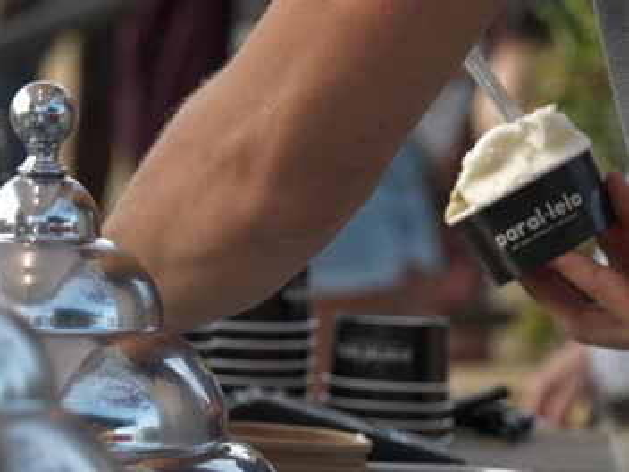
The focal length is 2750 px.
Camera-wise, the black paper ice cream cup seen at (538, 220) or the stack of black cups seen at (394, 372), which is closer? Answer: The black paper ice cream cup
